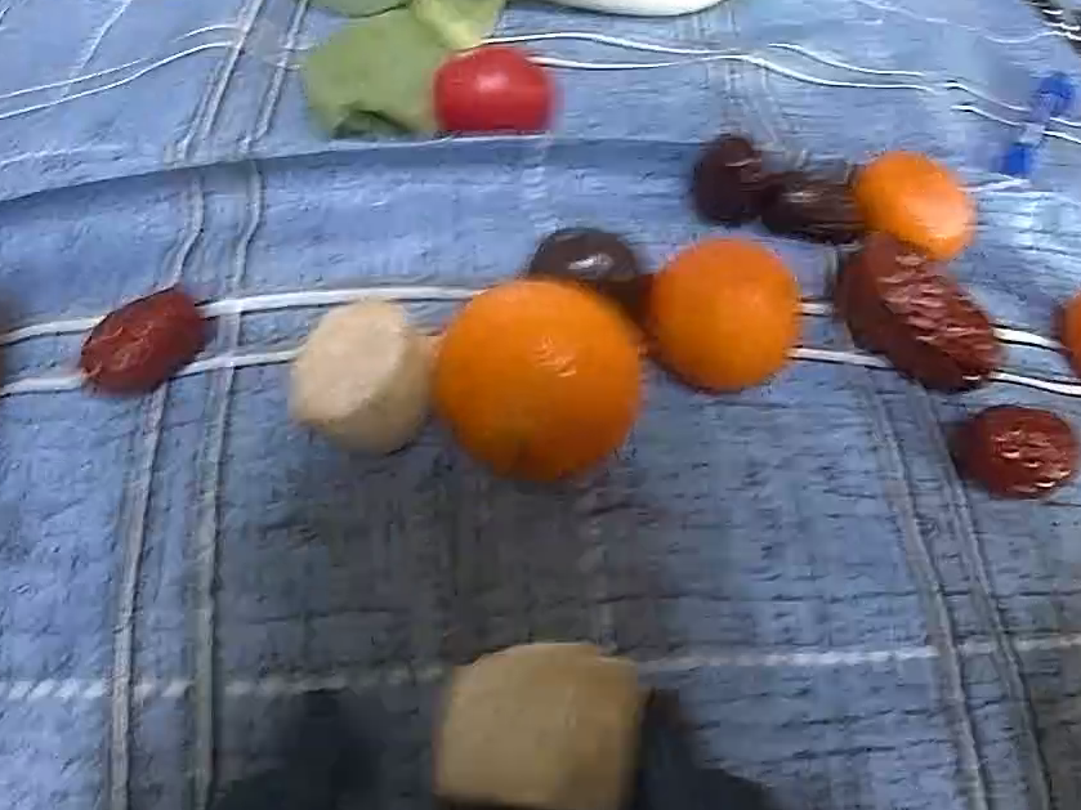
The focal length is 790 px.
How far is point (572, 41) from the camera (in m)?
0.23
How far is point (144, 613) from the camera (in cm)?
13.3
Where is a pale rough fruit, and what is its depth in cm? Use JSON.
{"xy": [540, 725], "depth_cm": 10.4}
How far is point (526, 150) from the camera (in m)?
0.18
